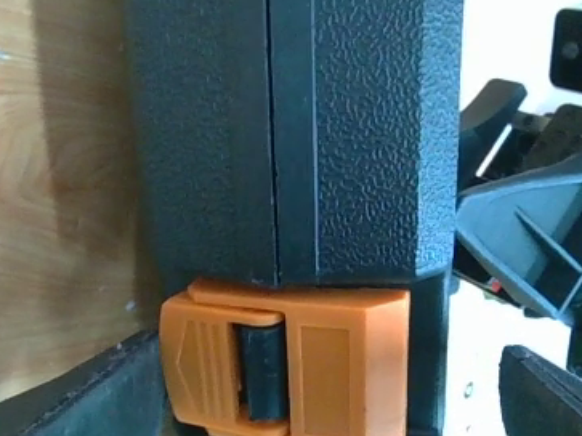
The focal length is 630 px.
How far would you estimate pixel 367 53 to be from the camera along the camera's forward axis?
0.382ft

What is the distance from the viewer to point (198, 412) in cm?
14.2

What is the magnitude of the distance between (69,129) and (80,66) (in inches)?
0.61

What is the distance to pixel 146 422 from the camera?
13.0 cm

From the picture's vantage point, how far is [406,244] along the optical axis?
0.123 meters

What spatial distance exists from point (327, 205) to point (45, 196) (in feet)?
0.228

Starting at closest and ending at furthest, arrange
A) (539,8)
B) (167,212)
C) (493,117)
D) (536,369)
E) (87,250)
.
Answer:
(536,369)
(167,212)
(87,250)
(493,117)
(539,8)

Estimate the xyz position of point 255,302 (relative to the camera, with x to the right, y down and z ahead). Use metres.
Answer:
(-0.007, 0.018, 0.130)

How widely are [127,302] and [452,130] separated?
10.3 centimetres

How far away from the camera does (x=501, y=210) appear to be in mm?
229

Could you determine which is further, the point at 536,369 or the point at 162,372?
the point at 162,372

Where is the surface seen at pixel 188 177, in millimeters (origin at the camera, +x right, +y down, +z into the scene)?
(-21, -8, 134)

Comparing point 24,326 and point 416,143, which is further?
point 24,326

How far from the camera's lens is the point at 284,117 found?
122mm

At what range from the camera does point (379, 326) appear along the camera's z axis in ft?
0.399

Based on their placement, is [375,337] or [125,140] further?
[125,140]

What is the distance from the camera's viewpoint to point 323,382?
12.8 centimetres

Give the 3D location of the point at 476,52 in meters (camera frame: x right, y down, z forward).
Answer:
(0.171, -0.151, 0.576)

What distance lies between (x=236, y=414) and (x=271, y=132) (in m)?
0.062

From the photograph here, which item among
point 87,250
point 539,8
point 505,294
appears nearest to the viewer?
point 87,250

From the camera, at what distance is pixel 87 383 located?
108 mm

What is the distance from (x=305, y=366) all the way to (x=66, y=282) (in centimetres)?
6.7
